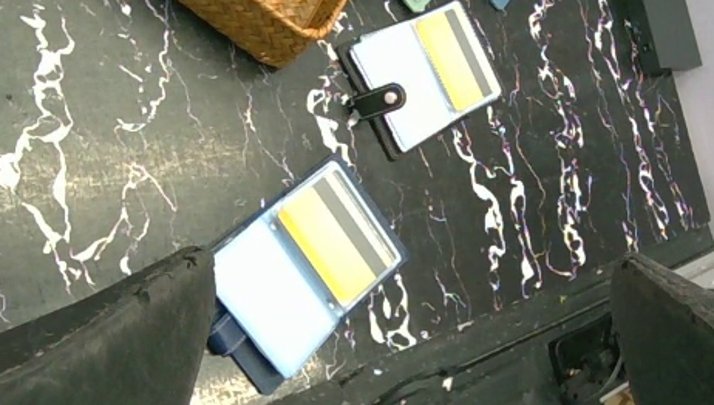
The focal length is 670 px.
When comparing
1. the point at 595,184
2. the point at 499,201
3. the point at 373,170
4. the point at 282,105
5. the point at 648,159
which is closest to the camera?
the point at 282,105

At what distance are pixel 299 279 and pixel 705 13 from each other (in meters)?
0.651

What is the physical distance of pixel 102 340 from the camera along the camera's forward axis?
0.102 metres

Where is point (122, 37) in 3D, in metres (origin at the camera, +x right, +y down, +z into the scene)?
(-0.154, -0.109, 0.454)

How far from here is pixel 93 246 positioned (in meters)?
0.426

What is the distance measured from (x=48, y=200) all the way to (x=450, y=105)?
328mm

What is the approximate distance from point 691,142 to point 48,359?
871mm

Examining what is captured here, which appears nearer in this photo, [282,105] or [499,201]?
[282,105]

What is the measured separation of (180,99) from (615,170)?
0.480 metres

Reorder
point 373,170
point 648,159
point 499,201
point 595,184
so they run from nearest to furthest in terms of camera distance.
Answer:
point 373,170, point 499,201, point 595,184, point 648,159

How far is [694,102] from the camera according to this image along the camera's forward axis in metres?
0.836

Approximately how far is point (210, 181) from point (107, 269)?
3.49 inches

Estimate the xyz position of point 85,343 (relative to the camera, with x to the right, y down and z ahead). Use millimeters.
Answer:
(-37, 20, 97)

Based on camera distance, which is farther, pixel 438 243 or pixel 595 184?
pixel 595 184

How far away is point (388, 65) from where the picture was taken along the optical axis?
0.557 m

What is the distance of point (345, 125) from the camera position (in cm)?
53.7

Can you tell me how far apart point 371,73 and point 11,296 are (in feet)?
0.987

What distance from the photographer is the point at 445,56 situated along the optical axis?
1.939 ft

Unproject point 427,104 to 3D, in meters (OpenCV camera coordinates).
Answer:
(0.062, -0.085, 0.573)

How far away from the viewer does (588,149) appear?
2.297ft

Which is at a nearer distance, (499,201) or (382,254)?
(382,254)

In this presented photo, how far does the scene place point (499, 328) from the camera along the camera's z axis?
595mm

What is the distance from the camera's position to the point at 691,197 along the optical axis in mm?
796
